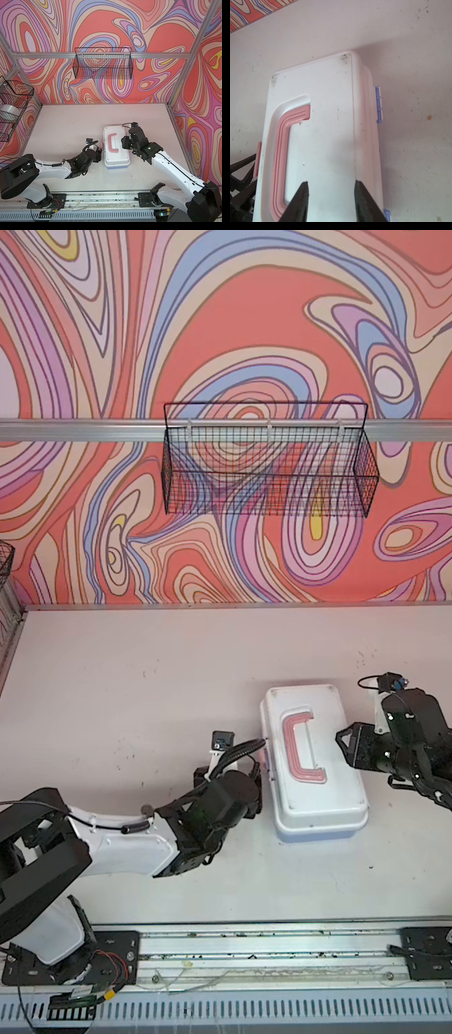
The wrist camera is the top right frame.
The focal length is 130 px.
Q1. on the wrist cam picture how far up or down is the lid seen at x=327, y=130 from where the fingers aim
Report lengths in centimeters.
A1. A correction of 1.1 cm up.

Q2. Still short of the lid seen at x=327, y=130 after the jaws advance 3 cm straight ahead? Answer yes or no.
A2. yes

